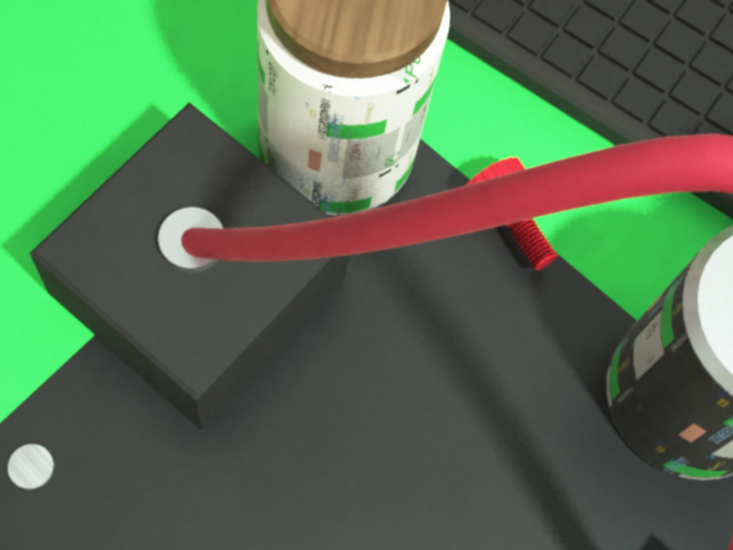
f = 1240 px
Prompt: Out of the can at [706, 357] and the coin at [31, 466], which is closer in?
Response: the can

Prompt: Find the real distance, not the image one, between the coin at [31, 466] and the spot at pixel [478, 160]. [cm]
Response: 23.7 cm

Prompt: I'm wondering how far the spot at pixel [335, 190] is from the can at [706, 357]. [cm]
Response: 17.1 cm

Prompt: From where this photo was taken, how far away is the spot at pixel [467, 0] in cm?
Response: 57.6 cm

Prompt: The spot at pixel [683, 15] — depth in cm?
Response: 58.3 cm

